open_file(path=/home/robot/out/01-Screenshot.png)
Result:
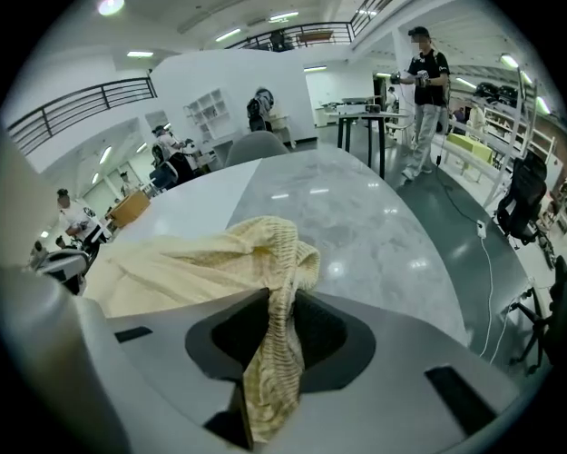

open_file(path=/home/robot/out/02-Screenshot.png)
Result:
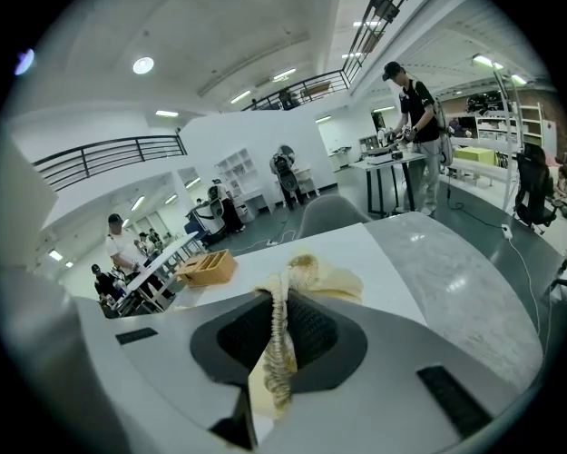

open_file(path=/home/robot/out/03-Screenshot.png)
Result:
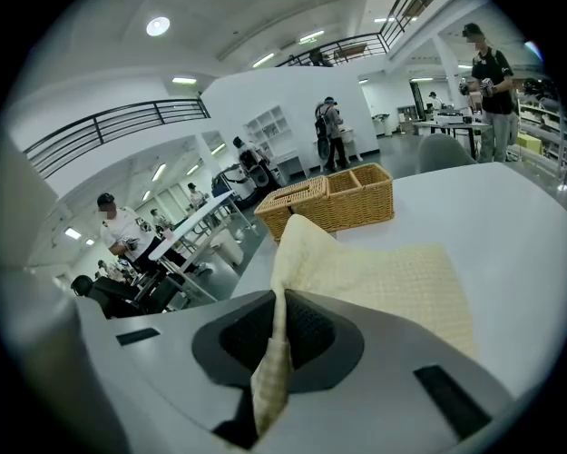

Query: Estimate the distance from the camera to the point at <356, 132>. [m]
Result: 2.62
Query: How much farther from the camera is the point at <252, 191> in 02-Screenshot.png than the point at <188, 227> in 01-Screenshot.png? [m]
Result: 3.25
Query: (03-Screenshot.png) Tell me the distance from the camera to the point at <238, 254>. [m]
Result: 1.60
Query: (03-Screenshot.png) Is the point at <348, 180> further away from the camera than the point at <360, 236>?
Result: yep
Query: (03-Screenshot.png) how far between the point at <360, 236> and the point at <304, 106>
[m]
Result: 3.66
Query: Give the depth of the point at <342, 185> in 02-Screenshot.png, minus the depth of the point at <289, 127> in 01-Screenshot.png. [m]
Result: 0.82
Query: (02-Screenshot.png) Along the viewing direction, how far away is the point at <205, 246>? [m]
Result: 3.39
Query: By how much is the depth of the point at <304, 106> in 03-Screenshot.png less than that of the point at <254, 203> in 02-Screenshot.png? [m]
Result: 1.60
